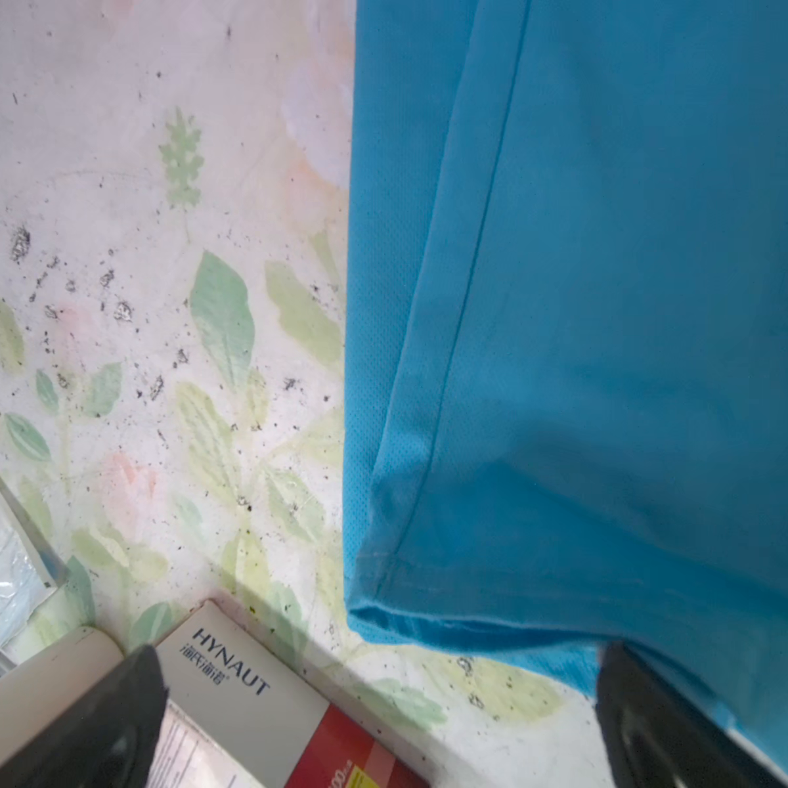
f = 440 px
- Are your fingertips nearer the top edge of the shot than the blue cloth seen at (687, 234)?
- No.
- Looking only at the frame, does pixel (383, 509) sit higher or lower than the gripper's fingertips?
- In the frame, pixel (383, 509) appears higher than the gripper's fingertips.
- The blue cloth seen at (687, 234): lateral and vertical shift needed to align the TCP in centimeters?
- 9.0cm right and 7.4cm up to line up with the blue cloth.
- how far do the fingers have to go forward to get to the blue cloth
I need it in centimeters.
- Close to 7.1cm.
